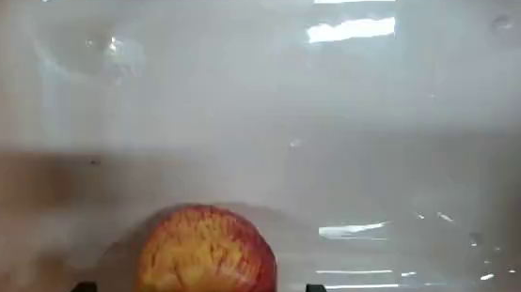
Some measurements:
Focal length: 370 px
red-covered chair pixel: Not found
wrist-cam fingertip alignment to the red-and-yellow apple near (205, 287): Right by 0.2 cm / up by 0.7 cm
